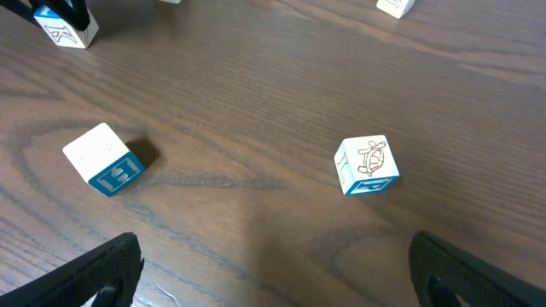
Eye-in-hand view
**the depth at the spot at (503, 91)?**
I'd estimate 24.6 cm.

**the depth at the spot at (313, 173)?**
I'd estimate 20.1 cm.

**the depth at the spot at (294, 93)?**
I'd estimate 23.5 cm.

